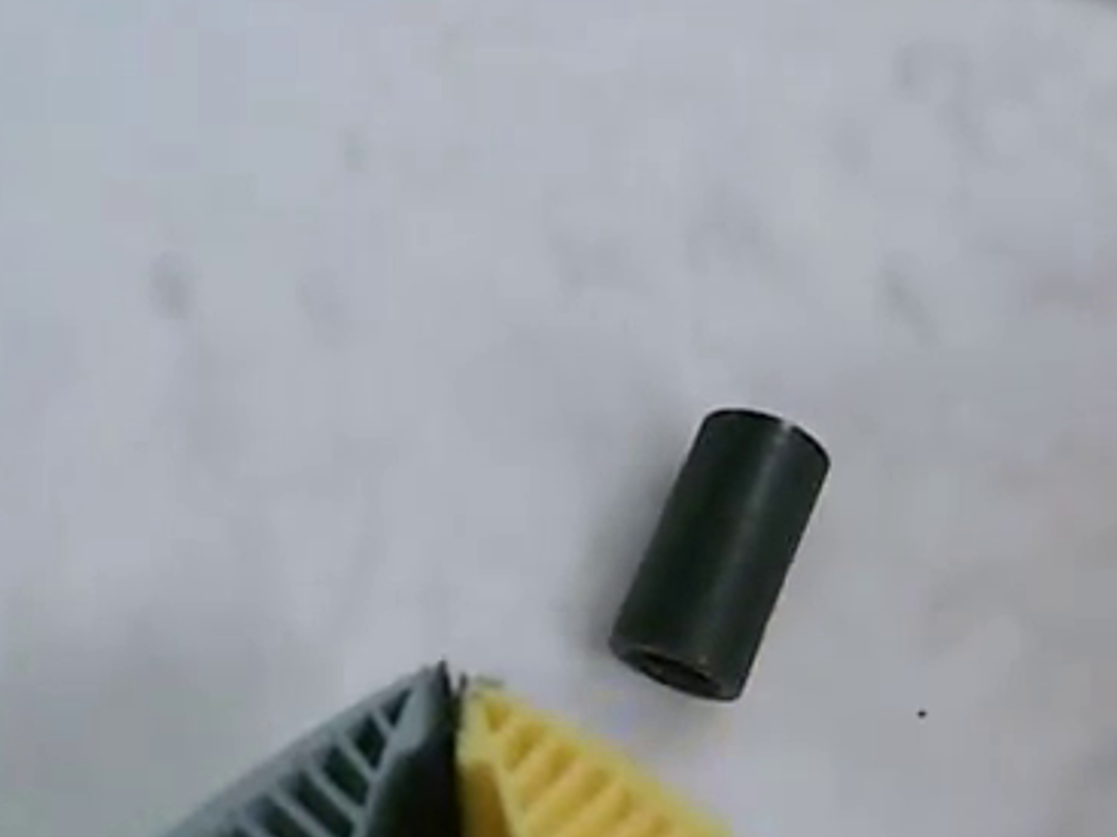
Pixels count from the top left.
> Estimate the camera's range to the loose black sleeve. I need it in centimeters.
about 15.9 centimeters
> Before I do anything, I need to know how wide the loose black sleeve is. I need it in centimeters.
about 1.7 centimeters
> Measure longest side of the loose black sleeve. I need it in centimeters.
about 3.5 centimeters
